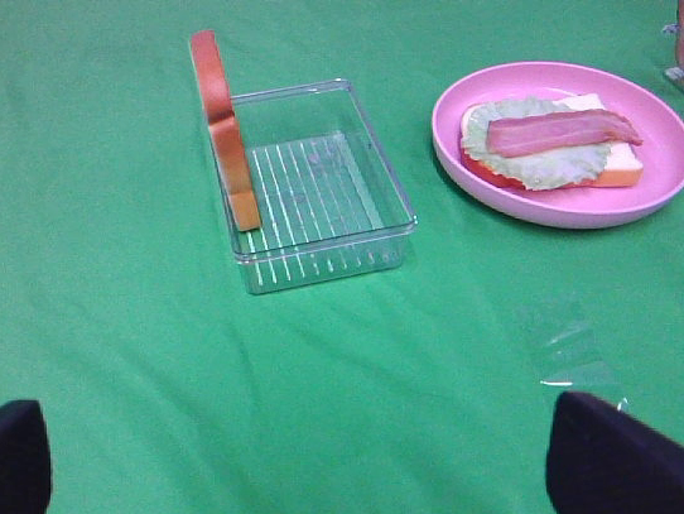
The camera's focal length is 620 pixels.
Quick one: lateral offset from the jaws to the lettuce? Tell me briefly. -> Probably 20.6 centimeters right.
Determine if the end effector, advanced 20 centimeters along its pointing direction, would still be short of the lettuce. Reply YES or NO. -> YES
